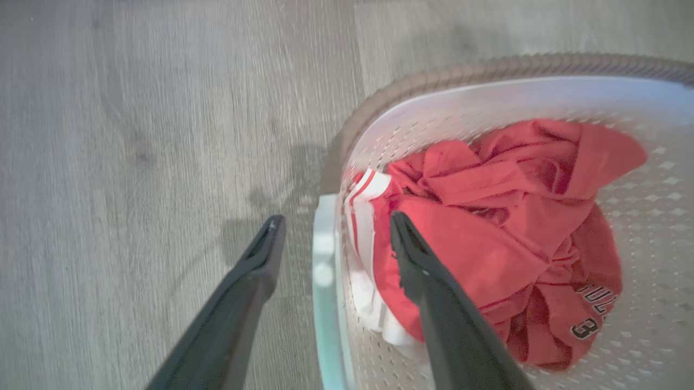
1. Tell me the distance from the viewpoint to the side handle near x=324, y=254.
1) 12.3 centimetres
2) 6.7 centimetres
1
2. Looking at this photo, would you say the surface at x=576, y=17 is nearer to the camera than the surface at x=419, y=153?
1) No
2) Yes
1
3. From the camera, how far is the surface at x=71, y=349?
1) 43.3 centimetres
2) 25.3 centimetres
2
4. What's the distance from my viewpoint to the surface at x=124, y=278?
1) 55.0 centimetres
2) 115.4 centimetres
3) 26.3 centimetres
3
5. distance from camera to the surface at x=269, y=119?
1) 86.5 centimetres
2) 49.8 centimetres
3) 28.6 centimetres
3
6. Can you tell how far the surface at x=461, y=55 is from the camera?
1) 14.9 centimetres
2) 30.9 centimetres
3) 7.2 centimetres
2
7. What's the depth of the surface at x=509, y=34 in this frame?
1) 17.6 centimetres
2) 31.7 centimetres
2
